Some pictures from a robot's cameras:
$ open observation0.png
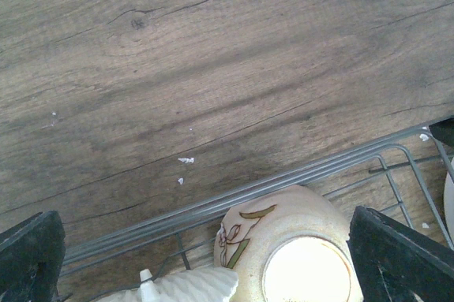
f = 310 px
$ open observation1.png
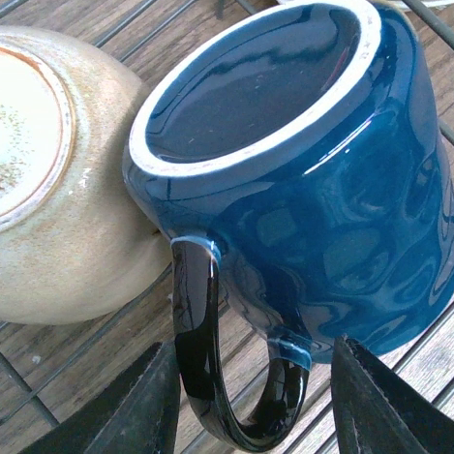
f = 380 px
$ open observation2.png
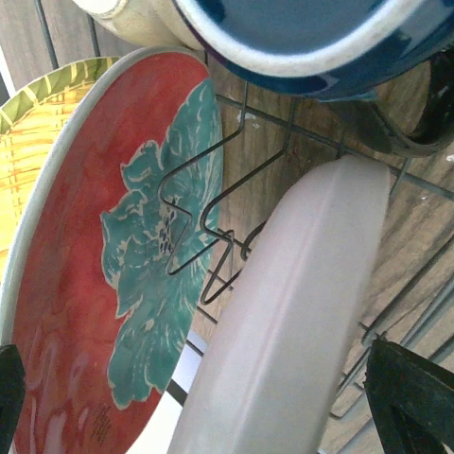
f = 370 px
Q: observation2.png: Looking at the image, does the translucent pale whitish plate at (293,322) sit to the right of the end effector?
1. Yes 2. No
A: 1
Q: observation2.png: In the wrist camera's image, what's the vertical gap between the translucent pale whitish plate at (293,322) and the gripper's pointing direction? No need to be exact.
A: up: 18 mm
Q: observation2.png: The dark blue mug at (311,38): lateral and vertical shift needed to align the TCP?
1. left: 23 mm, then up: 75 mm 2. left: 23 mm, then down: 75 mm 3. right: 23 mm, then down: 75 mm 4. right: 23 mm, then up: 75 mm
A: 4
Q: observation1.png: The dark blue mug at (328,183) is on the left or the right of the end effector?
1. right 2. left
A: 1
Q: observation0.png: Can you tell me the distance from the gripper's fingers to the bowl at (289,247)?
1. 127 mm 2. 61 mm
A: 1
